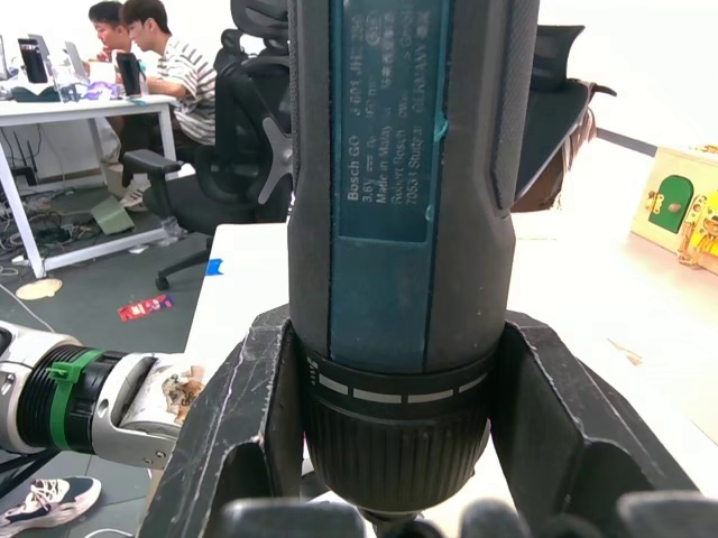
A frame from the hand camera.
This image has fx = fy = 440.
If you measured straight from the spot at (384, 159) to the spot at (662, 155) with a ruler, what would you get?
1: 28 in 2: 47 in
1
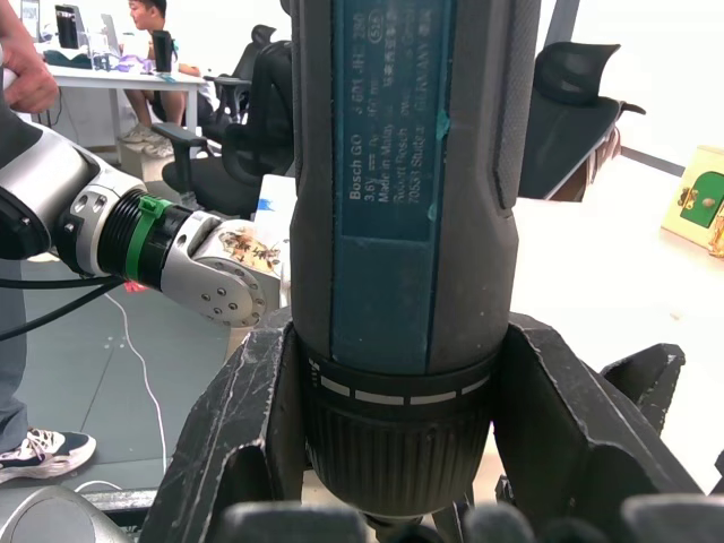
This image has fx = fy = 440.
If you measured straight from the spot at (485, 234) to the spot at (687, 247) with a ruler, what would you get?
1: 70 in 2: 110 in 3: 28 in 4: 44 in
3
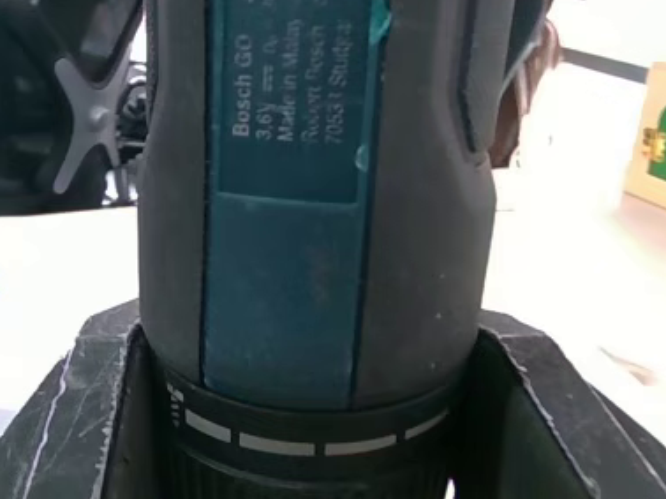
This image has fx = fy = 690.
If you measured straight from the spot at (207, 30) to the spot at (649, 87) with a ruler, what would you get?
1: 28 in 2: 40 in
1
